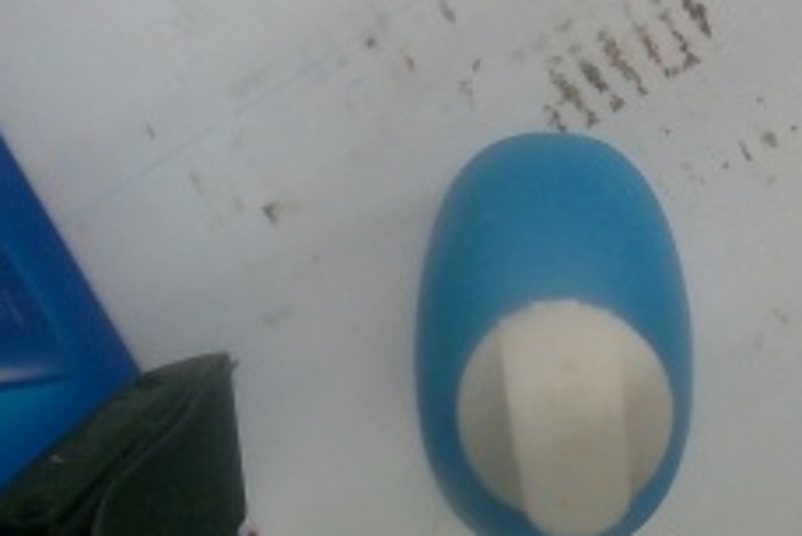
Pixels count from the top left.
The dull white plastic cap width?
~3.2 centimeters
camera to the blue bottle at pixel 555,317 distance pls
~11.5 centimeters
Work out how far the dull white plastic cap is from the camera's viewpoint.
~10.8 centimeters
